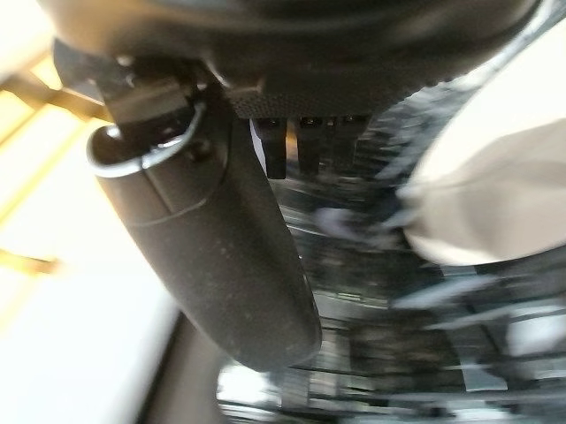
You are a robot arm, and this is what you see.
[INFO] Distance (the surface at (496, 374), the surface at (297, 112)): 237 mm
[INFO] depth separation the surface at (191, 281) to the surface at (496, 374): 121 mm
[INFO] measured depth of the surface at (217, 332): 83 mm
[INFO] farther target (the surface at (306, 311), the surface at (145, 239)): The surface at (306, 311)
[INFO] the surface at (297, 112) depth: 65 mm
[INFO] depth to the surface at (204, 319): 79 mm
